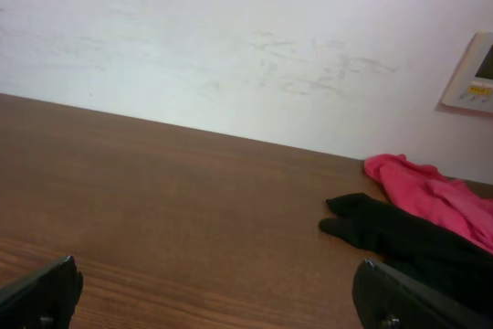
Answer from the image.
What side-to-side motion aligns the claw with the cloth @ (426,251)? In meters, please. Right by 0.243 m
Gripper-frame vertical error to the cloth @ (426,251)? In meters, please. Down by 0.163 m
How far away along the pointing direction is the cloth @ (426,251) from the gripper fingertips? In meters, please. 0.198 m
